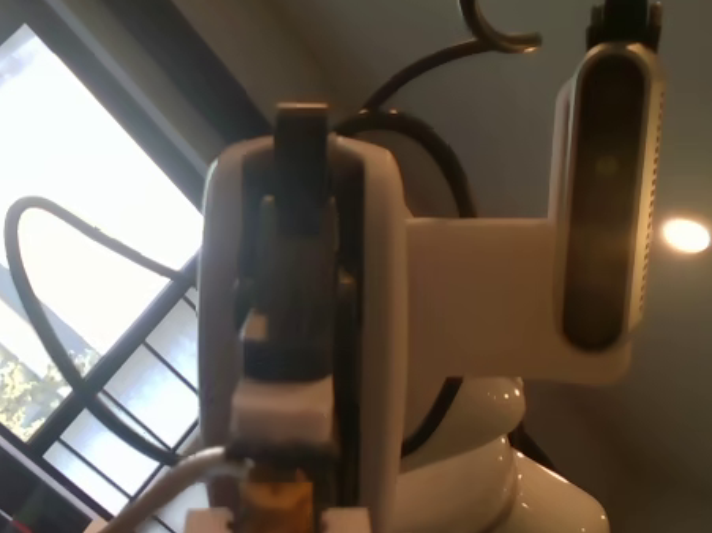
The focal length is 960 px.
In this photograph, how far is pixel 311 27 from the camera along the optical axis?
8.734ft

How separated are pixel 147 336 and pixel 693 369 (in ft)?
5.862

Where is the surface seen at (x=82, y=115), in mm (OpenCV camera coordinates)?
(-861, -475, 3027)

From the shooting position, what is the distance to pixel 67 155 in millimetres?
3017

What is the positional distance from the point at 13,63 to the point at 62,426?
3.837 ft

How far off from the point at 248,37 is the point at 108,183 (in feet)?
2.499

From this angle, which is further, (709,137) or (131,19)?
(131,19)

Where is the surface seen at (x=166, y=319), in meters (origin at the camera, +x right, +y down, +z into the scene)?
(-0.667, 0.185, 3.353)

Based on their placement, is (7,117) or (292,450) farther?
(7,117)

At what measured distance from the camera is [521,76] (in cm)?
243.1

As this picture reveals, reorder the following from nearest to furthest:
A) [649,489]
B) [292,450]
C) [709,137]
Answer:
1. [292,450]
2. [709,137]
3. [649,489]

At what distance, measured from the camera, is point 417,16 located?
238.1 centimetres

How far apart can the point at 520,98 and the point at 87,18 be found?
3.727 feet

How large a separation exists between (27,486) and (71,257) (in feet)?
4.351

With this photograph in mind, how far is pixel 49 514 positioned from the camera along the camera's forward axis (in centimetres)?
197.1

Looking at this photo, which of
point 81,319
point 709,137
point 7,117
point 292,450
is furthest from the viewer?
point 81,319

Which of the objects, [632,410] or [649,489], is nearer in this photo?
[632,410]

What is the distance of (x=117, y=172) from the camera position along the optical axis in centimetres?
309.8

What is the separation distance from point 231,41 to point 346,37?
308mm

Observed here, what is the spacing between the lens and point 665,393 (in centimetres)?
328.8

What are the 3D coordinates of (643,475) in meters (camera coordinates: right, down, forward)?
(1.158, 0.847, 3.957)

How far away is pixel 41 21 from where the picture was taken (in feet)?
9.555

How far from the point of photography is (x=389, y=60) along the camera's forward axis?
258.5 centimetres
